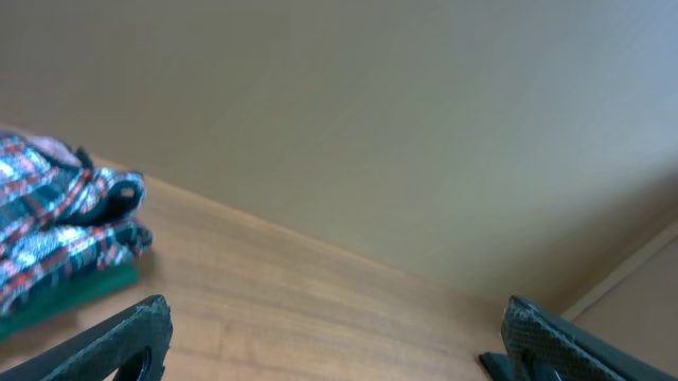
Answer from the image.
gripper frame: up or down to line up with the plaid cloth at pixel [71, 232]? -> down
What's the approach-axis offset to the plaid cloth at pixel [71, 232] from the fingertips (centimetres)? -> 20.9
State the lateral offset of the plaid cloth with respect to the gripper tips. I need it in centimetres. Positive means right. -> -26.1
